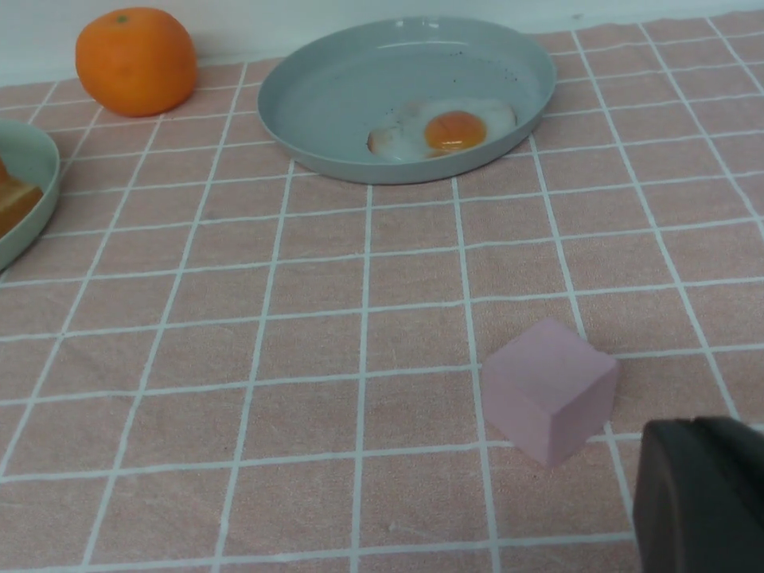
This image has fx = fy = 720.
**Question:** What width must the gripper clear to close on the pink cube (centimeters)?
**Answer:** Just about 4.8 cm.

